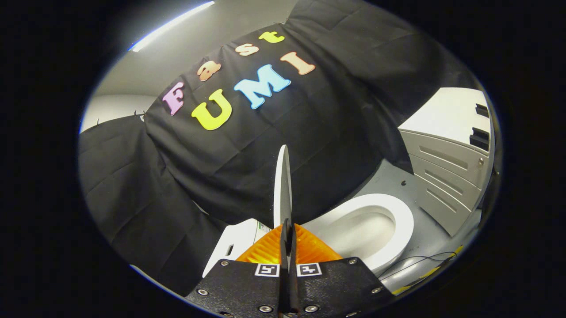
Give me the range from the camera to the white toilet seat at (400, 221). 284 mm.
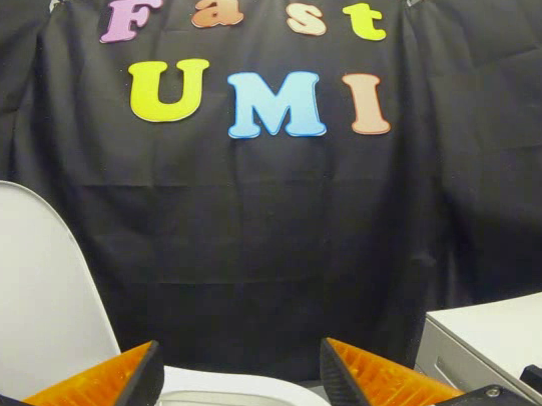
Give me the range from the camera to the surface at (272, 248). 1168 mm.
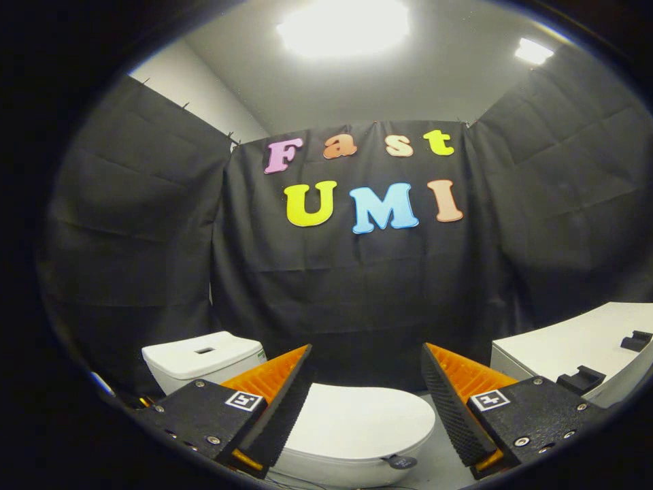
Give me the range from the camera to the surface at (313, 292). 1146 mm.
